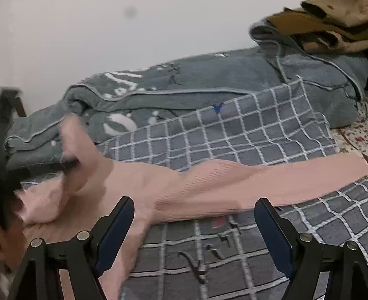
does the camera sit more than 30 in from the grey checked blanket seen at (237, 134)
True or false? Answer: false
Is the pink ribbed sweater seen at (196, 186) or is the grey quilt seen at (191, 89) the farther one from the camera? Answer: the grey quilt
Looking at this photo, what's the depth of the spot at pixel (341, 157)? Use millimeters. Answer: roughly 236 mm
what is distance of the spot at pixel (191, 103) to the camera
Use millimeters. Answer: roughly 416 mm
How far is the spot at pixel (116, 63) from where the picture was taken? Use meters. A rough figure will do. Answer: roughly 0.75 m
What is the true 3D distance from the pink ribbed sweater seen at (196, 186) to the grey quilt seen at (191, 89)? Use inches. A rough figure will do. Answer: roughly 10 in
